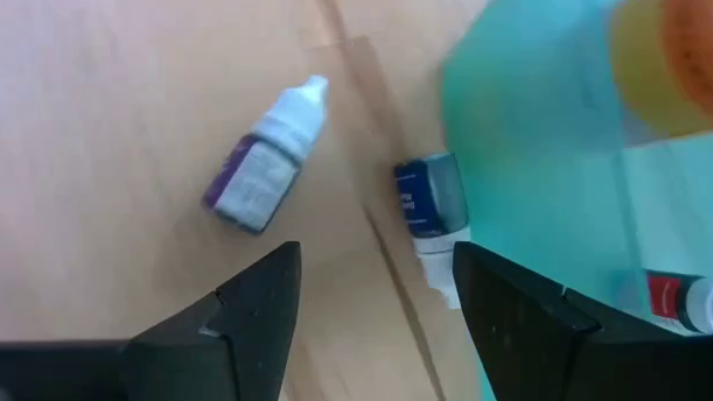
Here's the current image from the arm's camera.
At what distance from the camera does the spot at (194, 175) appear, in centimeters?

Around 11 centimeters.

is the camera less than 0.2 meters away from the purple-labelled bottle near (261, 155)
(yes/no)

yes

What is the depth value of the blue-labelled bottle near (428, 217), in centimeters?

Maybe 11 centimeters.

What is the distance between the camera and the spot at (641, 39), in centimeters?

Close to 8 centimeters.

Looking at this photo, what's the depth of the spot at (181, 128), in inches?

Approximately 4 inches.

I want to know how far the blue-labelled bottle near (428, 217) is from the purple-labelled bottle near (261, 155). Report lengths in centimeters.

approx 5 centimeters

